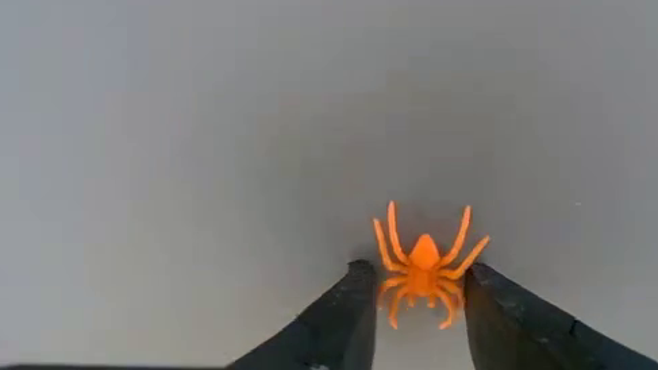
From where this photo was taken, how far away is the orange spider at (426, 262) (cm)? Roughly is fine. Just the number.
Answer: 11
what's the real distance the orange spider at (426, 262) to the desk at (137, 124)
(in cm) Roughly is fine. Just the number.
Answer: 8
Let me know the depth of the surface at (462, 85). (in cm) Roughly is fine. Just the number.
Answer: 9
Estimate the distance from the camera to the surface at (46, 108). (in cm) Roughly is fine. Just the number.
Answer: 11
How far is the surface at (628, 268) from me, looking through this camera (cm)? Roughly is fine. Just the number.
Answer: 10
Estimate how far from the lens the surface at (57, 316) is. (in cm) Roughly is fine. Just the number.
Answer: 12
